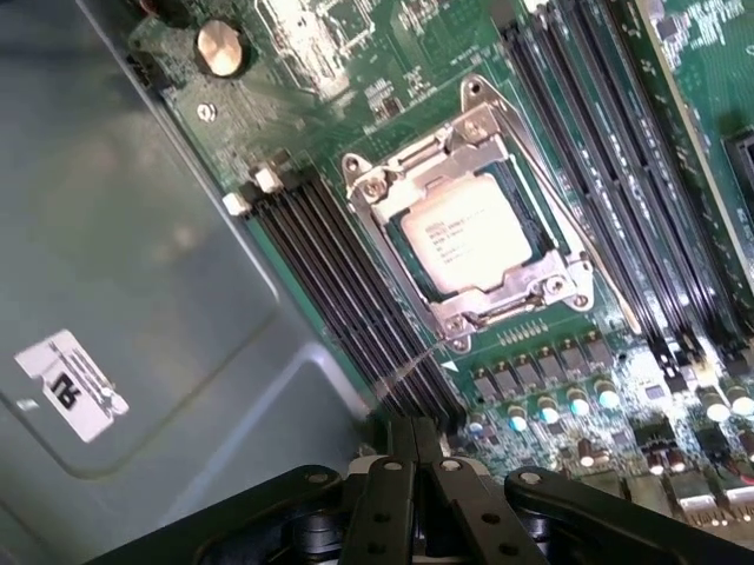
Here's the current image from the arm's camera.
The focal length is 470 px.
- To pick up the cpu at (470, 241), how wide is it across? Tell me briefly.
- Around 4.2 cm across.
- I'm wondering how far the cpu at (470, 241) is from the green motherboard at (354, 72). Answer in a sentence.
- It's about 8.1 cm.
